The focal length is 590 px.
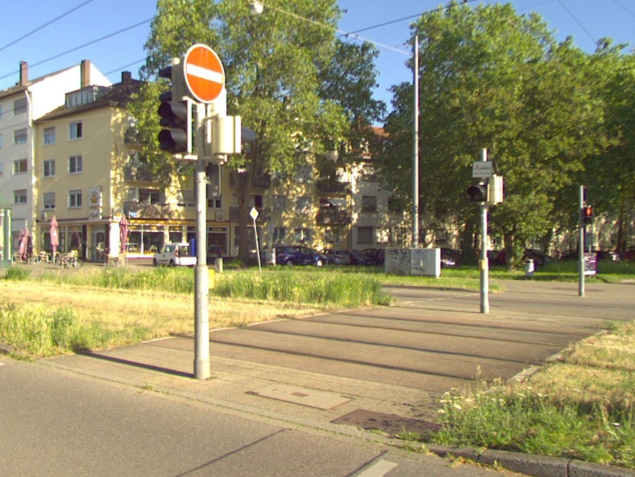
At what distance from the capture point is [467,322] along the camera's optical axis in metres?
11.4

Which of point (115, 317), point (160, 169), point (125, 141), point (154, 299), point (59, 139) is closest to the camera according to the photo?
point (115, 317)

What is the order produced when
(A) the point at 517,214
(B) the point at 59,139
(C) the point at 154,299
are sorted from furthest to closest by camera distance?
(B) the point at 59,139 → (A) the point at 517,214 → (C) the point at 154,299

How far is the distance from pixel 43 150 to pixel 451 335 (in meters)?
49.6

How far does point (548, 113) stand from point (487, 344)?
27.3m

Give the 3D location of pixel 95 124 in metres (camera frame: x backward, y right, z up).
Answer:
(-46.37, -18.06, 9.07)

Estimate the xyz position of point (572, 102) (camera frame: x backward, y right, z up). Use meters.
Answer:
(-38.76, 14.98, 7.89)

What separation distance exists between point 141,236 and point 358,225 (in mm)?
22088

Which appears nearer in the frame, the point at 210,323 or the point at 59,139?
the point at 210,323

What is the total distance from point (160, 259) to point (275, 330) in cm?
3522

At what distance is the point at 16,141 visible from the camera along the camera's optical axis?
52.2 metres

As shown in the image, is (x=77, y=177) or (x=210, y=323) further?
(x=77, y=177)

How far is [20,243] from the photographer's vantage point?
4746 centimetres

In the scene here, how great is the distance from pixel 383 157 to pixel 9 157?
35175 mm

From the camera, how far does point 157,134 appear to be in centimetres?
4408

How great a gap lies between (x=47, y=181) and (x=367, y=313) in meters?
45.2

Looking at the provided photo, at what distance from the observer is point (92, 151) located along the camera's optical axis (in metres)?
46.6

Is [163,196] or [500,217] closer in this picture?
[500,217]

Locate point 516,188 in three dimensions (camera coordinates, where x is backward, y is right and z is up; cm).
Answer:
(-3413, 1043, 260)

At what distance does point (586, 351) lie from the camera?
809cm

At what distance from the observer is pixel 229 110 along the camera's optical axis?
21.9 feet

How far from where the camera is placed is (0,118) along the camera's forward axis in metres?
53.4

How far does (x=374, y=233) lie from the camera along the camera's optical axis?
63.1 metres
